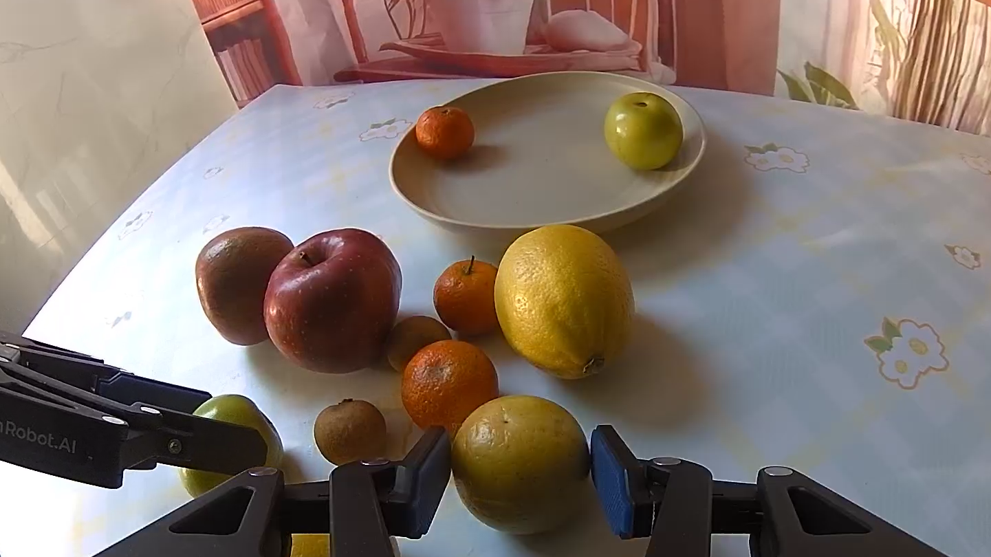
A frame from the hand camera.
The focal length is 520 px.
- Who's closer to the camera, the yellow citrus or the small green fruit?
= yellow citrus
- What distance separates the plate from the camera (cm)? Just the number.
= 29.3
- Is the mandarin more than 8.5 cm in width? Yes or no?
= no
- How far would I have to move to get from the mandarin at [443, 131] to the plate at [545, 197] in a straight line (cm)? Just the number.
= 8.6
